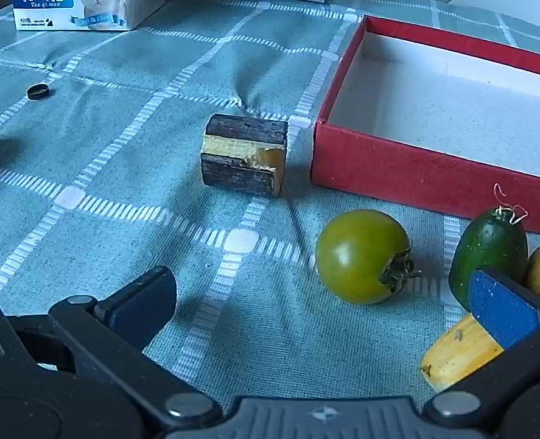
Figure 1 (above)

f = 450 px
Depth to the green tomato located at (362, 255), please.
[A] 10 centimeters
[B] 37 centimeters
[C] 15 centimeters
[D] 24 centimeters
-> C
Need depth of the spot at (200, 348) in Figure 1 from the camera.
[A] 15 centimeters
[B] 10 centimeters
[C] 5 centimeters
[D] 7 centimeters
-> A
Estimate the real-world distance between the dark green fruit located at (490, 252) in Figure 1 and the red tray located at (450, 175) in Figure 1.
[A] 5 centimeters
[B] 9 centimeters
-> A
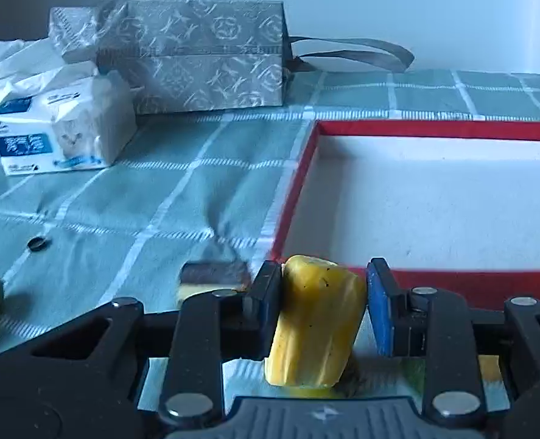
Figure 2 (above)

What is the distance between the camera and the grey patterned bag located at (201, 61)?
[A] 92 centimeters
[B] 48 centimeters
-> B
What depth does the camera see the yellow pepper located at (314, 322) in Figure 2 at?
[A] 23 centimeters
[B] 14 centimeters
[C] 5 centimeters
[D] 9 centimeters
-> B
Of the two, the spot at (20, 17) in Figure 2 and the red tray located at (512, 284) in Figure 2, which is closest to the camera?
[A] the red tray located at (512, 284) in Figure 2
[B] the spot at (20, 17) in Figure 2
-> A
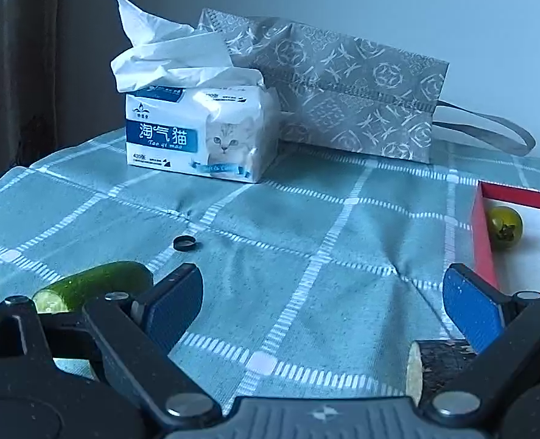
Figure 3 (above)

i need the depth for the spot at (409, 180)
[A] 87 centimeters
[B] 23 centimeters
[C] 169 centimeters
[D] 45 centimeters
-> D
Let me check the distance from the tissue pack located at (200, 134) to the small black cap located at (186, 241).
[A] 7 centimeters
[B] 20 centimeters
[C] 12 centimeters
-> C
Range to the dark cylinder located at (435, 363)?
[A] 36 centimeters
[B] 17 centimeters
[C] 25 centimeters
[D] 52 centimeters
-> B
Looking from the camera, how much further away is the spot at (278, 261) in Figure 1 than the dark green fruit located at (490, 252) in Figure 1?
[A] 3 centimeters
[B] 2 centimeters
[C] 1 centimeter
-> A
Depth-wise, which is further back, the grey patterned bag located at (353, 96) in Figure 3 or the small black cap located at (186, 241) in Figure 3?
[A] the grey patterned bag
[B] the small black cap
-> A
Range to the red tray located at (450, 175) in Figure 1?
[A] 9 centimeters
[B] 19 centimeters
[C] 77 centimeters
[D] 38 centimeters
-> B
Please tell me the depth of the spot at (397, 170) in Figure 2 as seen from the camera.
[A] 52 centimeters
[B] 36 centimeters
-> B
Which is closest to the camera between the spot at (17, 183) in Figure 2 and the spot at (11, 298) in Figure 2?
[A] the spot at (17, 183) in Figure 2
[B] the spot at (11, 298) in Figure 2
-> B
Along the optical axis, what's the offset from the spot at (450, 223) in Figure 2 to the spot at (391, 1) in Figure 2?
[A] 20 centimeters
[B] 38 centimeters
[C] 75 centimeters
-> B
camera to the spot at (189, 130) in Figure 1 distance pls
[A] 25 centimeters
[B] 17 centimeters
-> A
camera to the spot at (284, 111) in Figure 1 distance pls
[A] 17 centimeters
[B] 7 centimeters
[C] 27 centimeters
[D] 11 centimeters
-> C
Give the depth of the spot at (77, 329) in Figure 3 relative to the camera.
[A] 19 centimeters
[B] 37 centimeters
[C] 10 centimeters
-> C
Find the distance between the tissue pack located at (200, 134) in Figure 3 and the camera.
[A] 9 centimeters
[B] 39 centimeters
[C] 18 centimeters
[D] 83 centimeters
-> B
